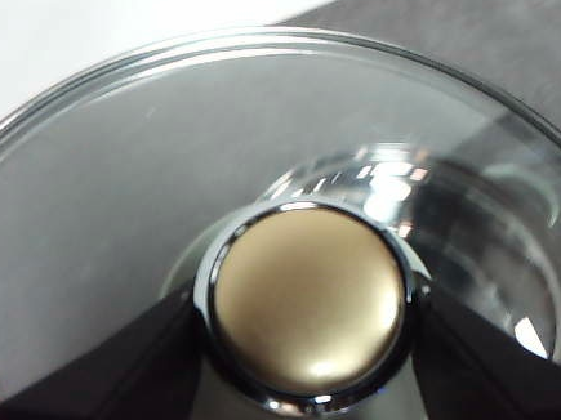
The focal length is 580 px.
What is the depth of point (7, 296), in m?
0.535
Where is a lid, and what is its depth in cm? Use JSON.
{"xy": [54, 235], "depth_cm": 55.4}
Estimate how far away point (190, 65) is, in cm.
24.4
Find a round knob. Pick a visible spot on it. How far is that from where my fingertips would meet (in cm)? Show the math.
Where the fingertips would meet: pixel (305, 292), depth ≈ 13.3 cm
Round knob: pixel (310, 295), depth ≈ 10.6 cm
Ahead = object depth - fingertip depth = 10.6 - 13.3 = -2.7 cm
Right of the fingertips ≈ 0.1 cm
Down from the fingertips ≈ -0.5 cm
Straight-line distance = √(ahead² + right² + down²) = √((-2.7)² + 0.1² + (-0.5)²) = 2.7 cm
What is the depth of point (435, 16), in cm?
80.0
